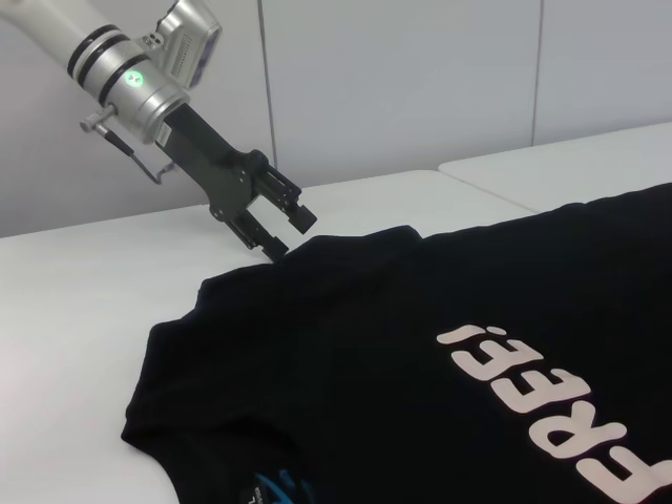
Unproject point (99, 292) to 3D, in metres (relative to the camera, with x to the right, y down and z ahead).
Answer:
(-0.212, 0.034, 0.560)

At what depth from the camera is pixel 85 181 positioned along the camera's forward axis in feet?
2.501

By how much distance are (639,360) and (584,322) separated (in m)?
0.055

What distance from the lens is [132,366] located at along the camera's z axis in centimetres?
44.5

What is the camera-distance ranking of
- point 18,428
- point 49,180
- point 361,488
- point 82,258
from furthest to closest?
point 49,180, point 82,258, point 18,428, point 361,488

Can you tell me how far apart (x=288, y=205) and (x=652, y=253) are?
1.063 ft

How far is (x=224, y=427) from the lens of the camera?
37.1 centimetres

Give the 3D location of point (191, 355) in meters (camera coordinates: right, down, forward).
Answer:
(-0.105, 0.071, 0.446)

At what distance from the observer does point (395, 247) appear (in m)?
0.592

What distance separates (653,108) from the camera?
39.80 inches

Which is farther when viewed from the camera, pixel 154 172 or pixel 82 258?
pixel 154 172

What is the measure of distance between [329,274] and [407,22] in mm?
430

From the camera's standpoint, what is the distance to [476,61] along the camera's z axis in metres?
0.875

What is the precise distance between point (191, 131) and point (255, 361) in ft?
0.754

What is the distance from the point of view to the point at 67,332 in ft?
1.623

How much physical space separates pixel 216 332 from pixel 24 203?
409 millimetres

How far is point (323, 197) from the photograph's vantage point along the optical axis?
0.780m

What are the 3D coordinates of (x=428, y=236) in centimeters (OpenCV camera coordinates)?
(8.6, -1.7, 62.5)

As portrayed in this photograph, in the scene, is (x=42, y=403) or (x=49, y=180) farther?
(x=49, y=180)

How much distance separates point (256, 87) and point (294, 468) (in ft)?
1.833

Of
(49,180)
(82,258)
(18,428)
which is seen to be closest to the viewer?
(18,428)

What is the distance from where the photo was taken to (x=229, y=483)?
327 millimetres

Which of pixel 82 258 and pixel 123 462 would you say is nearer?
pixel 123 462
